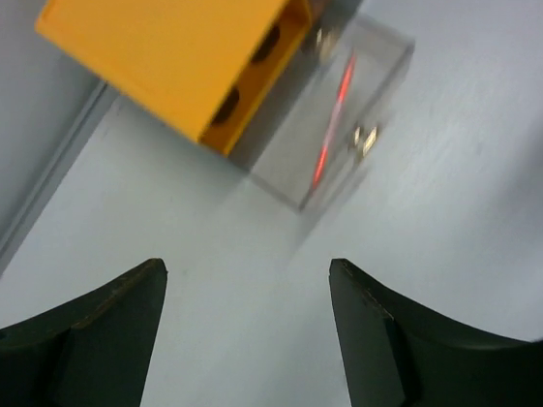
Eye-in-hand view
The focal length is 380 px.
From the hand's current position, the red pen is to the right.
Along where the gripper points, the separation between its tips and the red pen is 33.2 centimeters.
